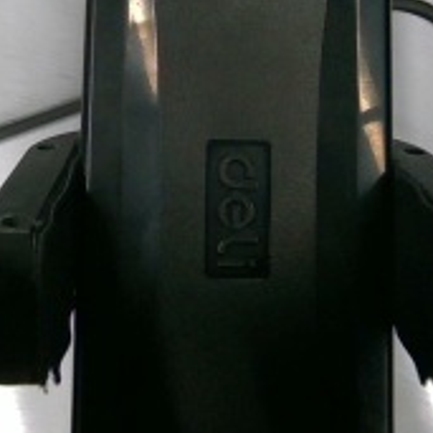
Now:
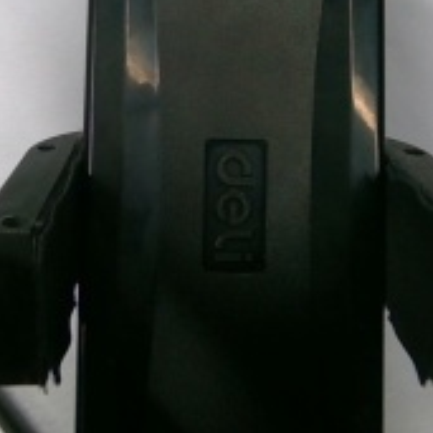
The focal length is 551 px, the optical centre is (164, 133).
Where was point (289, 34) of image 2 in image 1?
moved
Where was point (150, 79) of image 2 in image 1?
moved
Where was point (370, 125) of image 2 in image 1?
moved
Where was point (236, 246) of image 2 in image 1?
moved
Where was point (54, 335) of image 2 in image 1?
on the gripper
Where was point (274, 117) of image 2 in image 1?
moved
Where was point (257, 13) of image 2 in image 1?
moved
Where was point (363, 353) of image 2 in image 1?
on the gripper
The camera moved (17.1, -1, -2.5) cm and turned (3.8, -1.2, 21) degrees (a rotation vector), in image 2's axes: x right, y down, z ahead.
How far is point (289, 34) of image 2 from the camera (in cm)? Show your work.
In image 1: it moved, so can't triangulate
Depth: about 7.8 cm
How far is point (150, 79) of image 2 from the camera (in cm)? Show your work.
In image 1: it moved, so can't triangulate
Depth: about 7.8 cm
